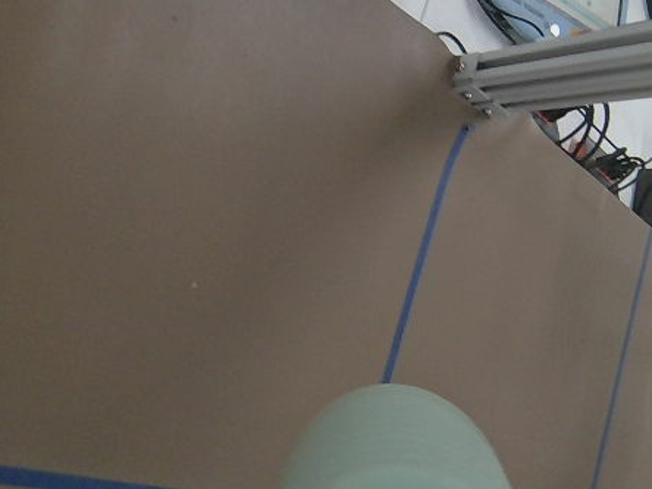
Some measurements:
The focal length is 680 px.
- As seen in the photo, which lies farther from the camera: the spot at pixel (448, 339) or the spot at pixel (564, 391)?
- The spot at pixel (564, 391)
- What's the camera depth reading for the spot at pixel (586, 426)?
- 77.8 cm
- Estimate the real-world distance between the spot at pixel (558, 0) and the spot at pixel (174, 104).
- 59.5 cm
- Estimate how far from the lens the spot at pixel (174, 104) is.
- 42.5 cm
